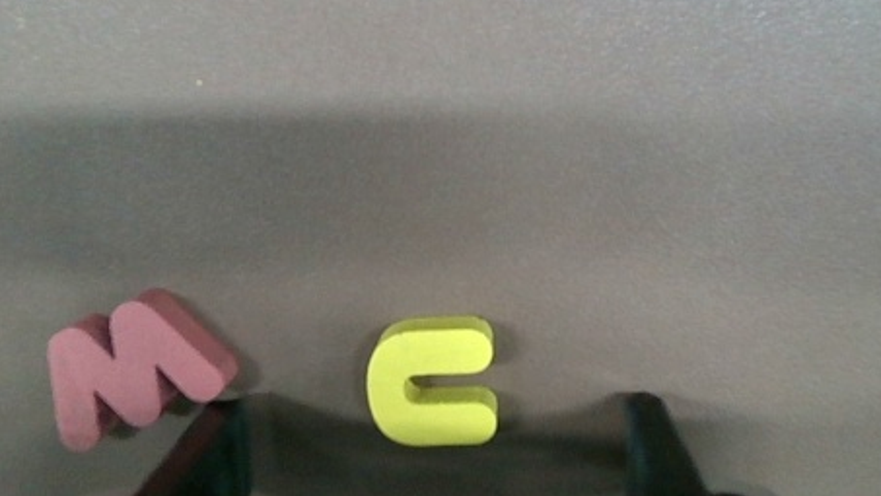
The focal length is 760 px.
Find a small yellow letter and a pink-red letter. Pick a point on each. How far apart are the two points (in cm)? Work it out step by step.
Small yellow letter: pixel (415, 415), depth ≈ 14.2 cm
Pink-red letter: pixel (117, 366), depth ≈ 14.7 cm
Offset across the image ≈ 5.9 cm
Depth offset = 14.7 - 14.2 = 0.5 cm
Total distance = √(offset across the image² + depth offset²) = √(5.9² + 0.5²) = 5.9 cm
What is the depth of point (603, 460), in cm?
15.1
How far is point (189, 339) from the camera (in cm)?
14.6
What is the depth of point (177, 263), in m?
0.15
